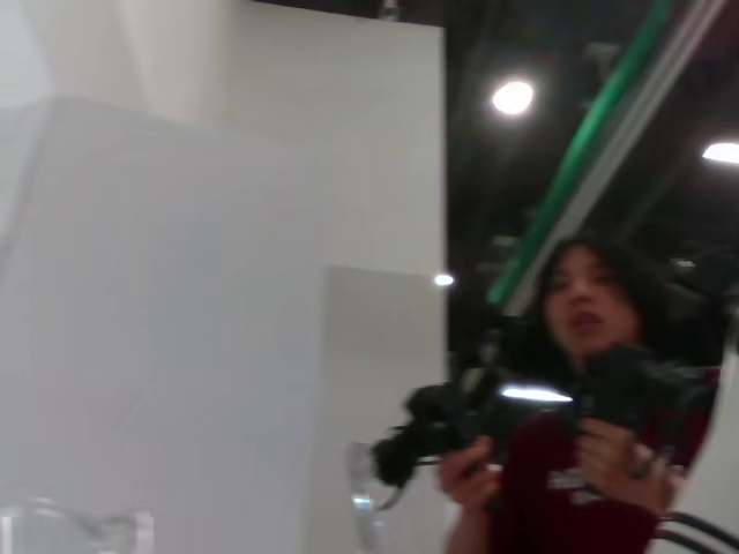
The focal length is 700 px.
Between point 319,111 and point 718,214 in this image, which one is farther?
point 718,214

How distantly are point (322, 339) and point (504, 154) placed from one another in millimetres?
2599

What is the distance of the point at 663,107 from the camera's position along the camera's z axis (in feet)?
11.94

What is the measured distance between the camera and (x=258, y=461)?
833 mm

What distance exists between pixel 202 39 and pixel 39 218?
1.15 metres

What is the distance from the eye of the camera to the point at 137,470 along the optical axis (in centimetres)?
79.3

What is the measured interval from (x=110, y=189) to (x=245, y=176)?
0.18 m

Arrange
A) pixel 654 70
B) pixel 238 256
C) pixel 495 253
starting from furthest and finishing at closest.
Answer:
pixel 495 253 > pixel 654 70 > pixel 238 256

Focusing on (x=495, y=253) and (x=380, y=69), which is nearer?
(x=380, y=69)

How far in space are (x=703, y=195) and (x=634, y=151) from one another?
58.7cm

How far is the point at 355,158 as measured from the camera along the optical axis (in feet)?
7.10

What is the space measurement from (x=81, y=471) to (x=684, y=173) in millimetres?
3979

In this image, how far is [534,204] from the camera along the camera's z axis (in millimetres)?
4590

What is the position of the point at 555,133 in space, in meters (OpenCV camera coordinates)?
(1.084, -0.822, 3.948)

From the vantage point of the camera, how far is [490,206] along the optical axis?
466.9 centimetres

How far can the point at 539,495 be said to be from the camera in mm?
1077

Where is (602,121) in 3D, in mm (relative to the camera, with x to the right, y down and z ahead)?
(1123, -742, 3314)

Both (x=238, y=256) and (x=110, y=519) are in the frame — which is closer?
(x=110, y=519)

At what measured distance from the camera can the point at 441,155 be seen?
88.43 inches

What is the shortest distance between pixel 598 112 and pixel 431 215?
1615 millimetres

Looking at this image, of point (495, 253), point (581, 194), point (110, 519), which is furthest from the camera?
point (495, 253)

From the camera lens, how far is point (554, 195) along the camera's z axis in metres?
3.88

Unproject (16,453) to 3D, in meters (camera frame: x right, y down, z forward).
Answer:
(-0.374, 0.188, 0.770)
